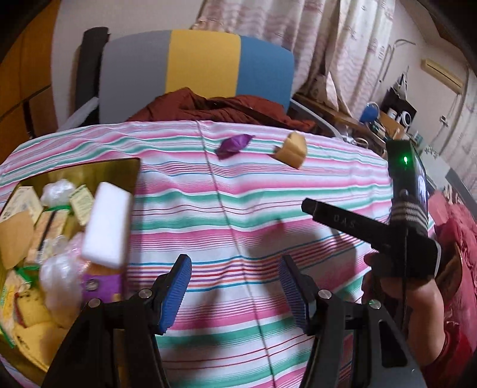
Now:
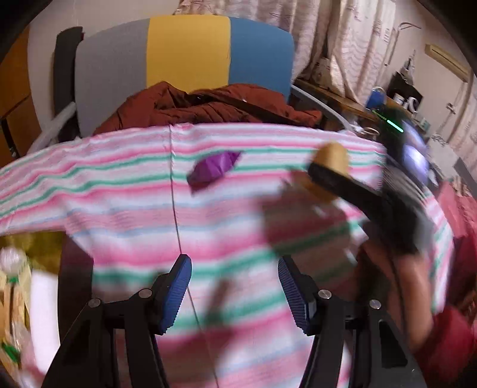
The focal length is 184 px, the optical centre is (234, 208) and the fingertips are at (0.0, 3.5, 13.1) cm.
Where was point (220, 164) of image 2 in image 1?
[239, 142]
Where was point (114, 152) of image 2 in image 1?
[157, 132]
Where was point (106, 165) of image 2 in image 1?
[151, 139]
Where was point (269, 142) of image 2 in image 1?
[271, 137]
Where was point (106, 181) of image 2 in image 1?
[155, 147]
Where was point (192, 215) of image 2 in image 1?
[221, 171]
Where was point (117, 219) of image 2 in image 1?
[168, 167]
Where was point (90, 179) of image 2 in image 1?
[139, 145]
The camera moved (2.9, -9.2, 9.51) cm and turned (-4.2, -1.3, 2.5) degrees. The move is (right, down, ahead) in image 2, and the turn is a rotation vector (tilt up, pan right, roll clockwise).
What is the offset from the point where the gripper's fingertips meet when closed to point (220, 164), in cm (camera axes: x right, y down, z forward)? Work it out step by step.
Match in image 1: (239, 142)
Lens distortion: too large to triangulate
Depth: about 21.4 cm
Right of the camera = (x - centre x) * depth / focal length = (220 - 234) * 21.4 / 184 = -1.6 cm
Down from the camera = (y - centre y) * depth / focal length = (164 - 208) * 21.4 / 184 = -5.1 cm
From the fingertips = (right, down, depth) - fingertips = (-1.6, -5.1, 21.4) - (0.0, 3.5, 13.1) = (-1.6, -8.6, 8.3) cm
Between the fingers? no
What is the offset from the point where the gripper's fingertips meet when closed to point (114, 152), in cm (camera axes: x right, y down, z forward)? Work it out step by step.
Match in image 1: (157, 132)
Lens distortion: too large to triangulate
Depth: about 25.1 cm
Right of the camera: about -20.2 cm
Down from the camera: about -9.3 cm
From the fingertips = (right, down, depth) - fingertips = (-20.2, -9.3, 25.1) - (0.0, 3.5, 13.1) = (-20.2, -12.8, 12.0) cm
Between the fingers? no
